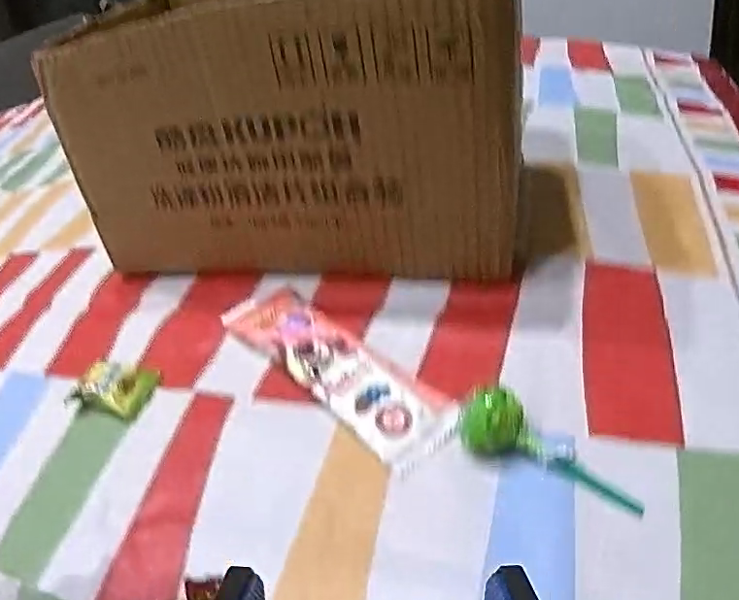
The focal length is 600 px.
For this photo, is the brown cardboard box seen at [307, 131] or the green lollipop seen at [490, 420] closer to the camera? The green lollipop
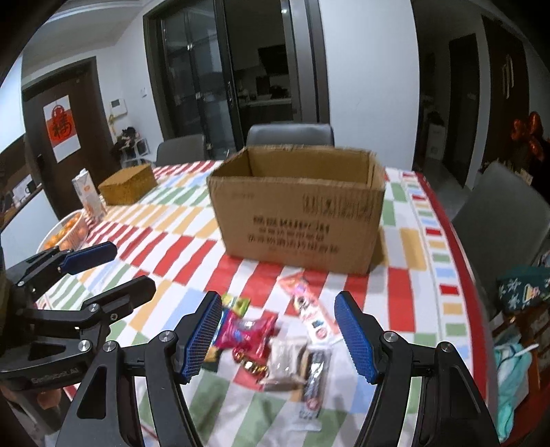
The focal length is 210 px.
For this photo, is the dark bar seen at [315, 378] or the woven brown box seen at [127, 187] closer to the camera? The dark bar
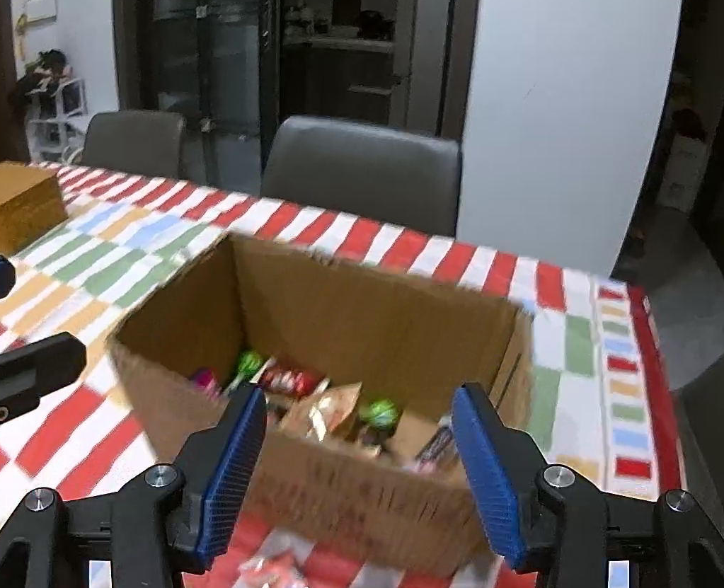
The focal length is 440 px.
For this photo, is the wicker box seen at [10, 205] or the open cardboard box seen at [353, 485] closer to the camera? The open cardboard box
